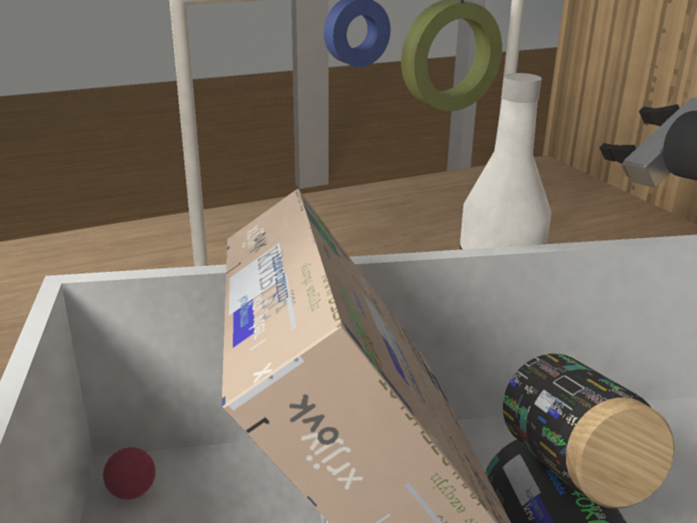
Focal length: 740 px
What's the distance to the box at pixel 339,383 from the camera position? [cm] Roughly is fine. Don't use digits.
Thirty centimetres
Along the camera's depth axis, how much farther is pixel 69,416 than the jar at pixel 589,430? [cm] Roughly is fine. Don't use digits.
Thirteen centimetres
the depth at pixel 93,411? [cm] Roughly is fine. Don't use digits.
Sixty centimetres
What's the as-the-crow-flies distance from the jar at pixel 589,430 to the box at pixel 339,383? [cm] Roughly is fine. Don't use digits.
Nineteen centimetres
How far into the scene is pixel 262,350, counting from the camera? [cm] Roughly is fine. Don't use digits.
Thirty-one centimetres
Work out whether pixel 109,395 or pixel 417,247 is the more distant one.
Pixel 417,247
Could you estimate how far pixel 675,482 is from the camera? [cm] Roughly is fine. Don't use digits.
Sixty centimetres
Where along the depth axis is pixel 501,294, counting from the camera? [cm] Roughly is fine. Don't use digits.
Sixty-two centimetres
